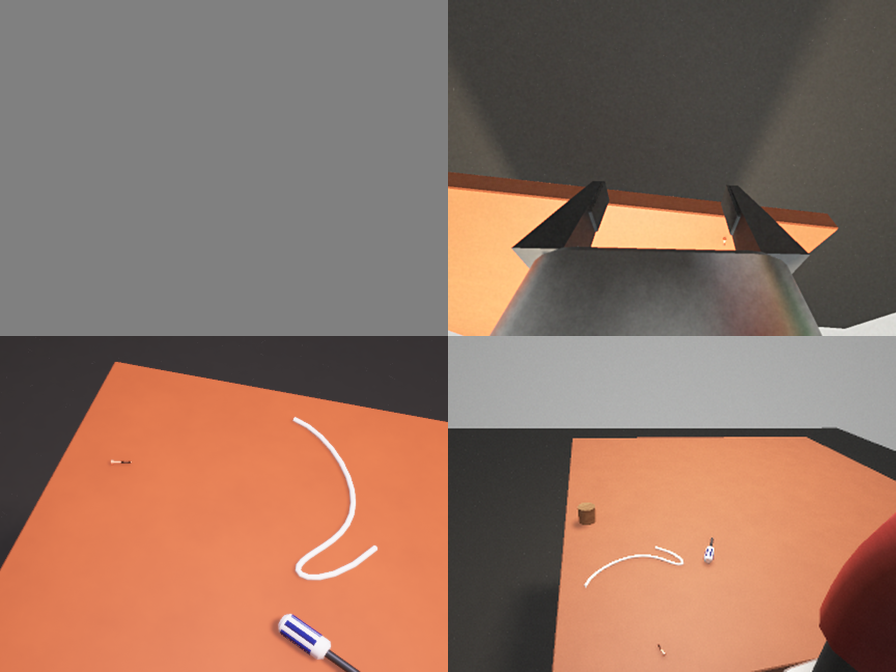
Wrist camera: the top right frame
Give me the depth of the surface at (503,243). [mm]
328 millimeters

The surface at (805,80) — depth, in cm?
100.4 centimeters

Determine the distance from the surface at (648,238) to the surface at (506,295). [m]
0.525 meters

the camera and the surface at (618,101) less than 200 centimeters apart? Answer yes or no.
yes

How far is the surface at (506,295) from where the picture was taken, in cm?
50.8 centimeters

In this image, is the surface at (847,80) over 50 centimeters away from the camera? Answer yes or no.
yes

